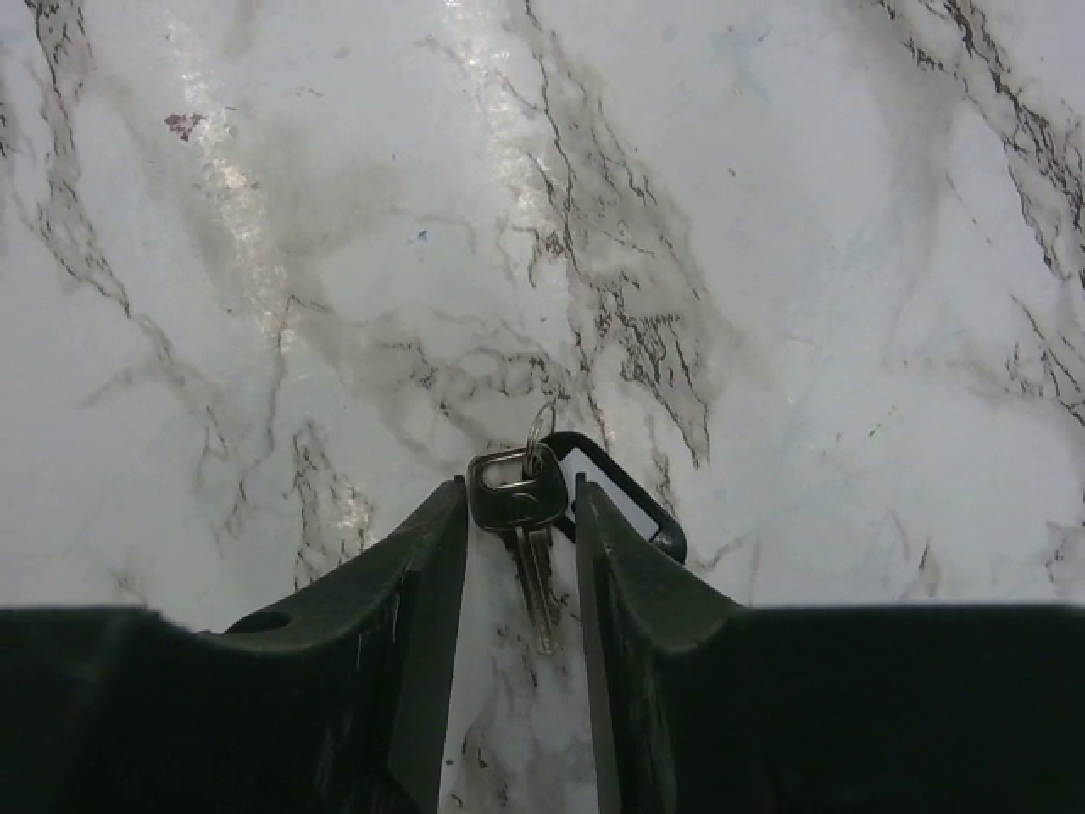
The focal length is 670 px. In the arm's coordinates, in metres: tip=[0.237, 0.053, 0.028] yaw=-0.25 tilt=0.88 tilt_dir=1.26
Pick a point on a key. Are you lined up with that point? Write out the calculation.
Key: pixel (517, 509)
Where the gripper would land if it went straight down: (518, 491)
Offset right in the image ~ -0.001 m
Offset up in the image ~ -0.004 m
Image right, in the arm's axes = (cos(yaw), sin(yaw)) = (cos(-0.25), sin(-0.25)) = (0.969, -0.247)
Image up, in the arm's axes = (-sin(yaw), cos(yaw)) = (0.247, 0.969)
Move = offset right * image right + offset up * image up = -0.001 * (0.969, -0.247) + (-0.004) * (0.247, 0.969) = (-0.002, -0.004) m
Goal = tip + move = (0.237, 0.053) + (-0.002, -0.004) = (0.235, 0.049) m
Distance to move = sqrt((-0.002)**2 + (-0.004)**2) = 0.004 m
Lined up (within 0.02 m)? 0.004 < 0.02, so yes
